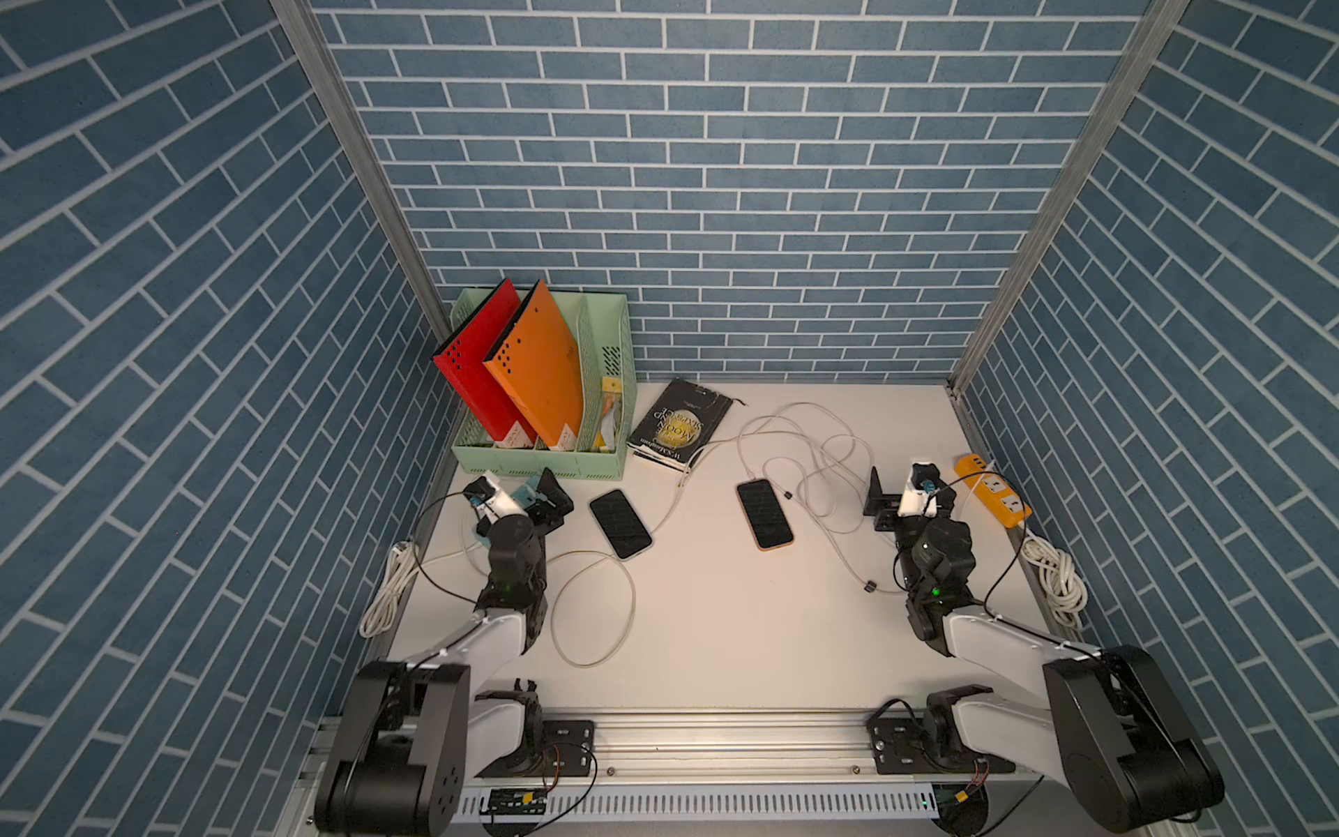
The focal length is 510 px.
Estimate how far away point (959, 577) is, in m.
0.656
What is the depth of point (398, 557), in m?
0.947
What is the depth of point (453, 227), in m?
0.972
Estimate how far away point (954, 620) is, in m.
0.628
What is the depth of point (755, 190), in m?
0.914
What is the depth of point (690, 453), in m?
1.061
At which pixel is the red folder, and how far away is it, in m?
(459, 360), 0.876 m
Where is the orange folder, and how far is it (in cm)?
(542, 360), 100.5 cm
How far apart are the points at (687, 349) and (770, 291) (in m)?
0.240
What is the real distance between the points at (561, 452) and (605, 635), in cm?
35.2
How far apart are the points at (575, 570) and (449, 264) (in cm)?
65.1
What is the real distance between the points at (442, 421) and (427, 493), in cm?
16.8
